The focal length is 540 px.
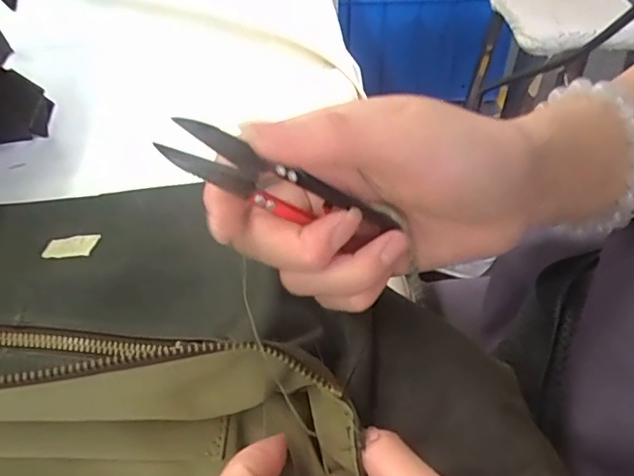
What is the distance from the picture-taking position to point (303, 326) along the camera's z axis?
0.775 feet

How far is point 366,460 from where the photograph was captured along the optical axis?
193 mm

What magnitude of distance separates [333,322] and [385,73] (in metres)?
1.496

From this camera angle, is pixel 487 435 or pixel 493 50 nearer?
pixel 487 435

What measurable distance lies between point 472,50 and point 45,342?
1.725 meters

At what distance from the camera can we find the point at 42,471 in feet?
0.691

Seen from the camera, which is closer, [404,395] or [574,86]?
[404,395]

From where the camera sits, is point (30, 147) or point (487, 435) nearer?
point (487, 435)

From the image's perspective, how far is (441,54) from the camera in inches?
66.69

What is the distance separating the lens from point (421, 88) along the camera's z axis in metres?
1.697

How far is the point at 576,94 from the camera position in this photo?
0.854 ft

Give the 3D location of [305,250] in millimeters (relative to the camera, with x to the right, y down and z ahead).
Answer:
(-4, 4, 197)

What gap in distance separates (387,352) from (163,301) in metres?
0.107

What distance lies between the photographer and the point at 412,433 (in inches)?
8.75

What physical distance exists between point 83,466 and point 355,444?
10.9cm

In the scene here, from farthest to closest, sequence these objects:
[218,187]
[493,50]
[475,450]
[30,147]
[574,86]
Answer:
[493,50], [30,147], [574,86], [475,450], [218,187]

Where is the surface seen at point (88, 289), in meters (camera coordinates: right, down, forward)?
(-0.108, 0.024, 0.255)

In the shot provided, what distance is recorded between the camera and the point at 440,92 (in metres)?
1.734

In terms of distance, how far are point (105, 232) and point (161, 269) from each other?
4.8cm

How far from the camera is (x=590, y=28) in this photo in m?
1.221

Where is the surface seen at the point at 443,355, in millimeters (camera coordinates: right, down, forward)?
(58, 54, 248)

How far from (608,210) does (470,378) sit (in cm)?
11.1

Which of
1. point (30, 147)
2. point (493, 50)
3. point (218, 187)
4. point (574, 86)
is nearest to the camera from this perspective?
point (218, 187)
